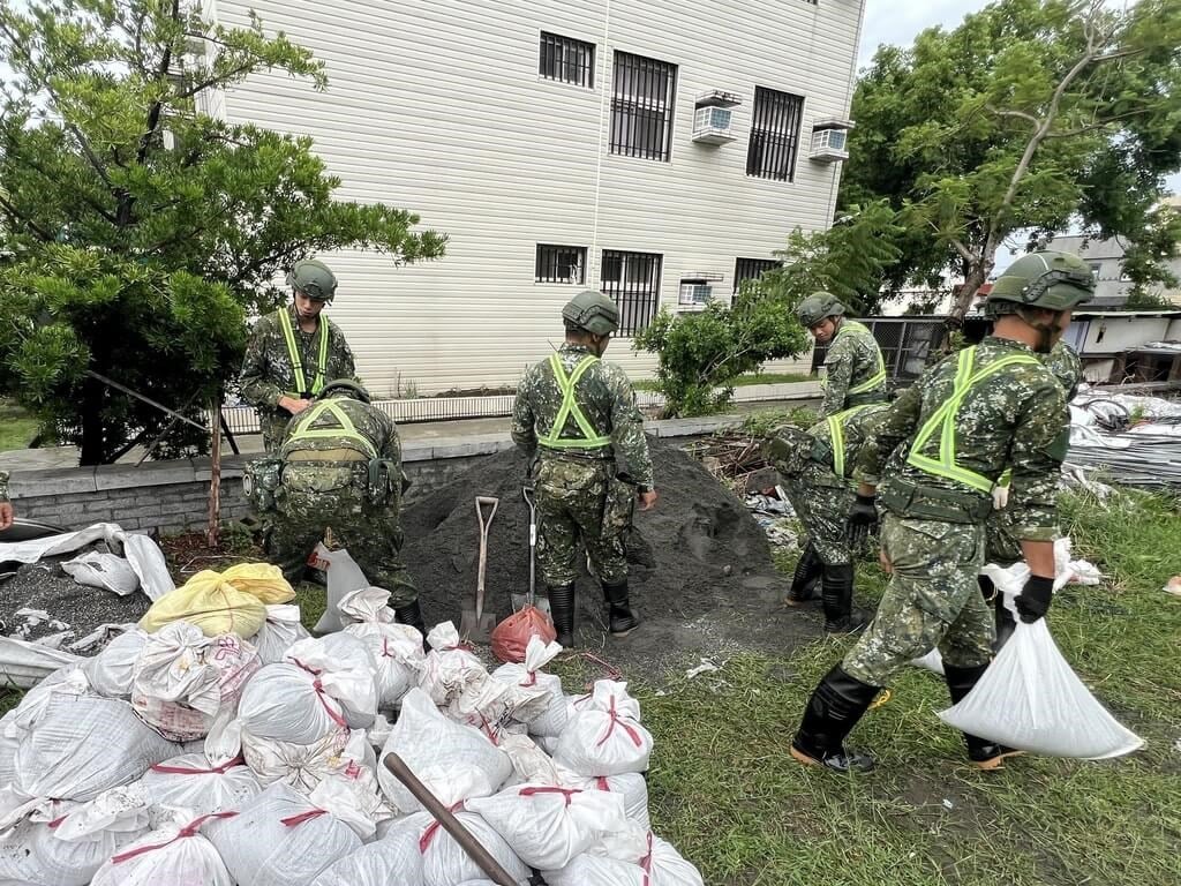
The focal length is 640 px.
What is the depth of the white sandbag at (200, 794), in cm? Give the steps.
Edge pixels: (145, 794), (256, 777)
Physical size ≈ 32.6 cm
Size in the image = √((256 - 145)² + (794 - 777)²) = 112 px
Depth = focal length × physical size / size in the image = 640 × 32.6 / 112 = 186.3 cm
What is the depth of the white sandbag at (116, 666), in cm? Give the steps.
Edge pixels: (136, 625), (112, 697)
Physical size ≈ 25.5 cm
Size in the image = √((136 - 112)² + (697 - 625)²) = 76 px
Depth = focal length × physical size / size in the image = 640 × 25.5 / 76 = 214.7 cm
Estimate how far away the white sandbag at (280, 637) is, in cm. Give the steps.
Edge pixels: (251, 642), (300, 614)
Physical size ≈ 22.9 cm
Size in the image = √((300 - 251)² + (642 - 614)²) = 56 px
Depth = focal length × physical size / size in the image = 640 × 22.9 / 56 = 261.7 cm
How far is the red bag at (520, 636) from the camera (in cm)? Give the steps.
Edge pixels: (494, 654), (549, 617)
Physical size ≈ 33.9 cm
Size in the image = √((549 - 494)² + (654 - 617)²) = 66 px
Depth = focal length × physical size / size in the image = 640 × 33.9 / 66 = 328.7 cm
